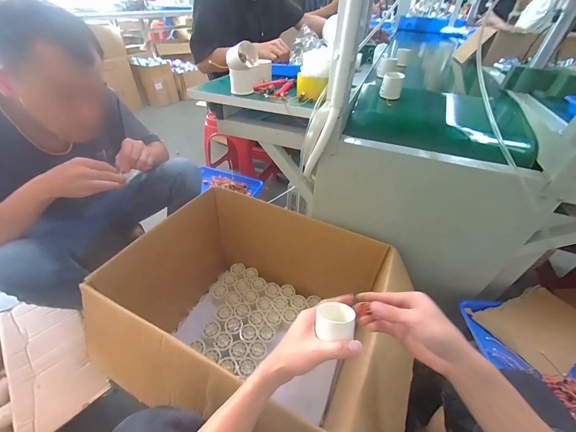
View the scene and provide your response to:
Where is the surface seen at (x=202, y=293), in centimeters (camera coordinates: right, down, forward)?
(-31.3, 28.4, 93.8)

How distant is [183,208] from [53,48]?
0.416m

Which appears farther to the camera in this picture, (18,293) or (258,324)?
(258,324)

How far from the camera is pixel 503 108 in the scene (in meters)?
0.777

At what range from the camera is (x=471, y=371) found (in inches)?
12.02

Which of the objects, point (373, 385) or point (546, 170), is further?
point (546, 170)

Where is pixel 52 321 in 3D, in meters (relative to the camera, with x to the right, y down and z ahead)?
(-0.663, 0.296, 0.719)

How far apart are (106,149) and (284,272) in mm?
709

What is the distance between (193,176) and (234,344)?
541 mm

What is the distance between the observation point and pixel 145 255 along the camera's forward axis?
26.21 inches

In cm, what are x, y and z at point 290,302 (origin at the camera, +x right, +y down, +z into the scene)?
(0.7, 29.8, 87.9)

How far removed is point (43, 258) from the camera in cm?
59.3

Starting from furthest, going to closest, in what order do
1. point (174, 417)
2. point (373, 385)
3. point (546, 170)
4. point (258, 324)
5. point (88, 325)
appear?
point (258, 324) → point (88, 325) → point (546, 170) → point (373, 385) → point (174, 417)

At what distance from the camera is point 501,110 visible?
0.781 metres

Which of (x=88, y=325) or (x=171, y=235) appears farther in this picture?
(x=171, y=235)

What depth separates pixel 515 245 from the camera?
588 millimetres

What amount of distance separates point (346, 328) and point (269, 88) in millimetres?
558

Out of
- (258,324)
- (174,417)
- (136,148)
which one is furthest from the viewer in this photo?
(258,324)

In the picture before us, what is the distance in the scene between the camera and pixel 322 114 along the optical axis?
539 millimetres

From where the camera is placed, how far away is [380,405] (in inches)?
16.67

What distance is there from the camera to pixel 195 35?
892 mm

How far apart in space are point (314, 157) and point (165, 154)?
612 mm

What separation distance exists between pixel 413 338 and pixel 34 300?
2.644ft
